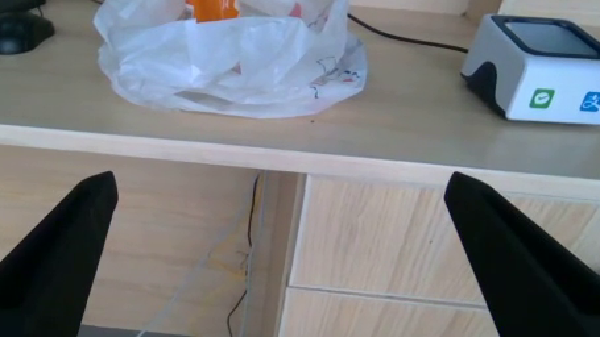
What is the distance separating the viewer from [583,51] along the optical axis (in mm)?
431

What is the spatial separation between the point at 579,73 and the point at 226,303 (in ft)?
3.12

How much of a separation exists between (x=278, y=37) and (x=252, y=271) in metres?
0.82

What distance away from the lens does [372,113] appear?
0.41 m

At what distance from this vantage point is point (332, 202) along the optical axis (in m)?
0.36

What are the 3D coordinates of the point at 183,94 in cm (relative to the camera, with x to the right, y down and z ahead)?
(-9.6, -6.0, 35.5)

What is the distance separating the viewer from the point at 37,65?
0.43 meters

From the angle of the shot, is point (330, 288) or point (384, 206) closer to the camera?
point (384, 206)

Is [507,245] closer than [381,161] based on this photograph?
Yes

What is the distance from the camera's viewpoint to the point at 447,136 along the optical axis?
0.39 m

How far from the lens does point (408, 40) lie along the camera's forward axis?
0.62 metres

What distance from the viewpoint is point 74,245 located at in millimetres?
94

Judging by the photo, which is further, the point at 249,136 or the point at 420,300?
the point at 420,300

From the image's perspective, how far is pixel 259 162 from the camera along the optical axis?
13.23 inches

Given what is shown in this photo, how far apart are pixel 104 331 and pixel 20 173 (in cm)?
54.0

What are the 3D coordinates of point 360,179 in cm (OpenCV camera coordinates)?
(4.6, 1.0, 34.5)

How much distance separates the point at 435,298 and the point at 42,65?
0.46 meters

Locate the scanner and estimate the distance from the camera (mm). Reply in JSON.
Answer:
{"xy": [547, 69], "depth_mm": 405}
